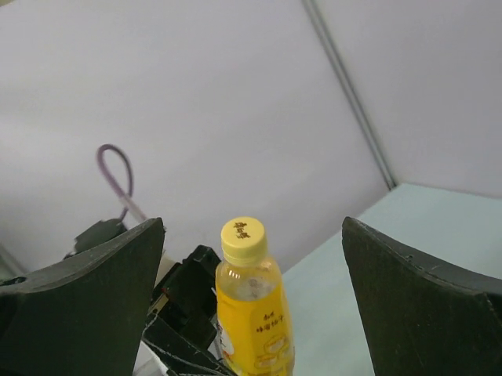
> If the picture were flipped upside down, would the yellow cap at (245, 246) be above the bottle at (255, 328)?
no
> Scanning the photo from top to bottom, which of the bottle at (255, 328) or the yellow cap at (245, 246) would you reach last?
the bottle
